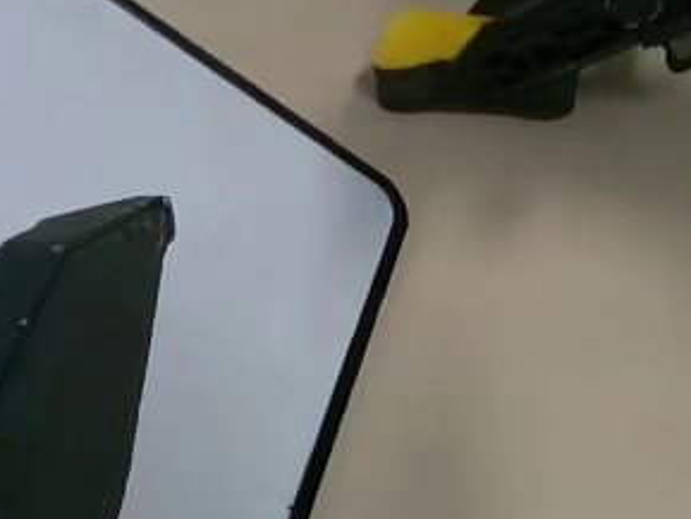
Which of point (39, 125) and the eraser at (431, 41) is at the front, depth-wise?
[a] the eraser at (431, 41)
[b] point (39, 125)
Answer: [b] point (39, 125)
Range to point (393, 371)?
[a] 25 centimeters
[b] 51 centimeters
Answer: [a] 25 centimeters
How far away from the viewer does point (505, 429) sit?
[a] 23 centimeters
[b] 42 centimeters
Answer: [a] 23 centimeters
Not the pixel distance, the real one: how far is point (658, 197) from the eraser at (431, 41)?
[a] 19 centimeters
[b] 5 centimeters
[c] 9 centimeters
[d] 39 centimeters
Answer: [c] 9 centimeters
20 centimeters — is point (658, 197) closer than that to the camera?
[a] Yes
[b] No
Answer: [b] No
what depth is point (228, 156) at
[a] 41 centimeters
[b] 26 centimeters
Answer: [b] 26 centimeters
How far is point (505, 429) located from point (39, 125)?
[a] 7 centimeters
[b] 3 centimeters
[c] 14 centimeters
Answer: [c] 14 centimeters
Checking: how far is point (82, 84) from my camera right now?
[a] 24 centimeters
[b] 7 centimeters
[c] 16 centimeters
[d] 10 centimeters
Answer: [a] 24 centimeters
